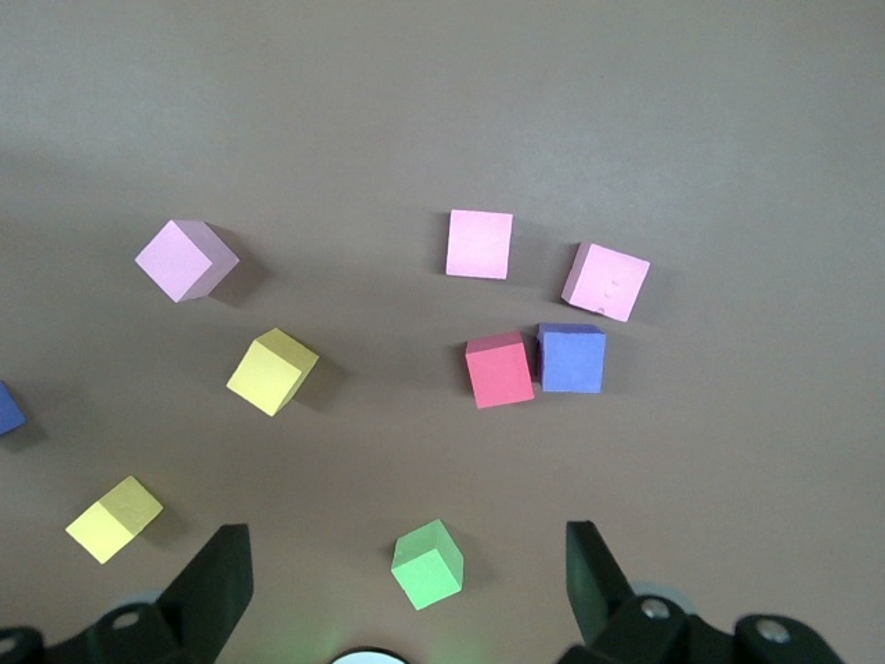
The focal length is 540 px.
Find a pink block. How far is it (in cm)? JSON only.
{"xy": [606, 277], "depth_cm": 51.4}
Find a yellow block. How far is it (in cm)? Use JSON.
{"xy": [274, 367], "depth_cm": 55.5}
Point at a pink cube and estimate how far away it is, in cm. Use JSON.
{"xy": [495, 358], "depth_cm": 53.8}
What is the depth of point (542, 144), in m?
0.547
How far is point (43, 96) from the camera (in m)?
0.576
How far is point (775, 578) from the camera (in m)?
0.624
